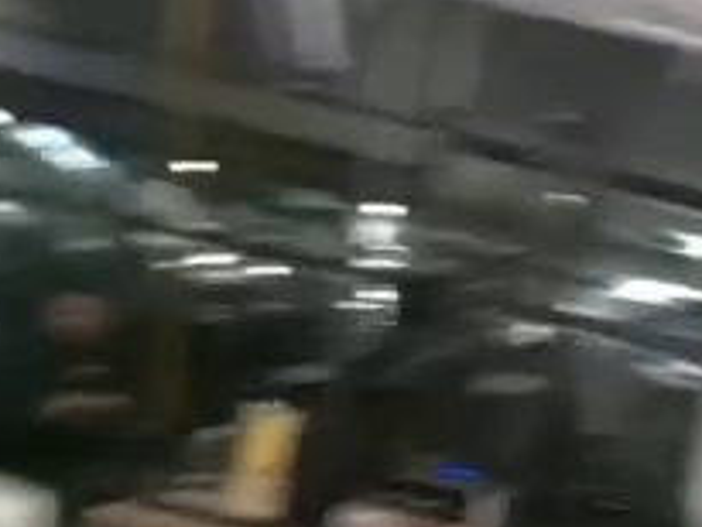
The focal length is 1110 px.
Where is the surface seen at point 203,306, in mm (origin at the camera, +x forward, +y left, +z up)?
(4958, 628, -199)

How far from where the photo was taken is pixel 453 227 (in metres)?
5.117

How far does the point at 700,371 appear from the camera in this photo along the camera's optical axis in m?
5.015

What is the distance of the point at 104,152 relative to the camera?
505.6 cm

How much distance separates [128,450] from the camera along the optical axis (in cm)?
482.6

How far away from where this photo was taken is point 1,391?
4.874 meters

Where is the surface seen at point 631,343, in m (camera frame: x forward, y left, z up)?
(5.043, -1.304, -0.372)

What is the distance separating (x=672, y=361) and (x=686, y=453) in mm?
435

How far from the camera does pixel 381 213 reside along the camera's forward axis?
200.75 inches

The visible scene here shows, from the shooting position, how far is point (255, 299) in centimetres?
497.3

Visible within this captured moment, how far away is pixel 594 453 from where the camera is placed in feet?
16.282

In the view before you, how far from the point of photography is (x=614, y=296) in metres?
5.074

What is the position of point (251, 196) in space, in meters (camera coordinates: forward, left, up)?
(5.048, 0.422, 0.279)

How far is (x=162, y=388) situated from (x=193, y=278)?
1.625ft
